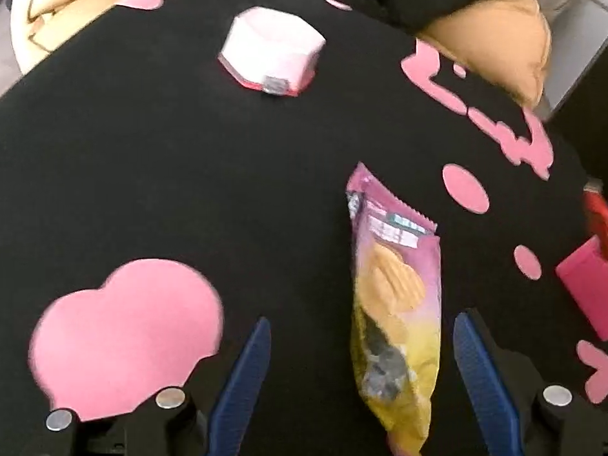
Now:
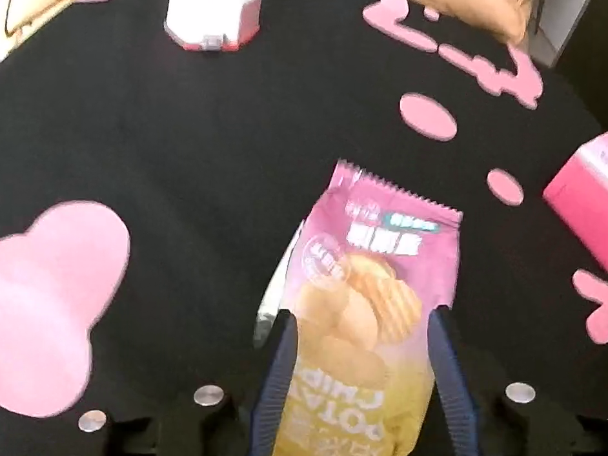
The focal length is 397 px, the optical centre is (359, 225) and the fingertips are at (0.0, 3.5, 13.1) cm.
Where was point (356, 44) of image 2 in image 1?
[398, 100]
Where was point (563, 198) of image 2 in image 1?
[573, 277]
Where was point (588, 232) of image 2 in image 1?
[591, 308]
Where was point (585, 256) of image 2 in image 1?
[587, 328]
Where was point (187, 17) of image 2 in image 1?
[252, 56]
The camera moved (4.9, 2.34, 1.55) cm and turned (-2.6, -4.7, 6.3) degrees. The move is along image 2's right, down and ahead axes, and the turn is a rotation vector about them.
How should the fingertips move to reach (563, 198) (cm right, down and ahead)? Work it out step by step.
In image 1: (573, 277)
Lens distortion: too large to triangulate
Depth by eye ~ 22.9 cm
Right of the camera ~ 13.0 cm
Down from the camera ~ -1.7 cm
From the fingertips = (right, down, depth) - fingertips = (13.0, -1.7, 22.9) - (0.0, 3.5, 13.1) = (13.0, -5.2, 9.8) cm
Between the fingers? no
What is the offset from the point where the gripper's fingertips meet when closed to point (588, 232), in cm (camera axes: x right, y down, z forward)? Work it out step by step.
In image 1: (591, 308)
Lens distortion: too large to triangulate
Depth by eye ~ 22.0 cm
Right of the camera ~ 14.5 cm
Down from the camera ~ 0.5 cm
From the fingertips = (right, down, depth) - fingertips = (14.5, 0.5, 22.0) - (0.0, 3.5, 13.1) = (14.5, -3.0, 8.9) cm
Between the fingers? no
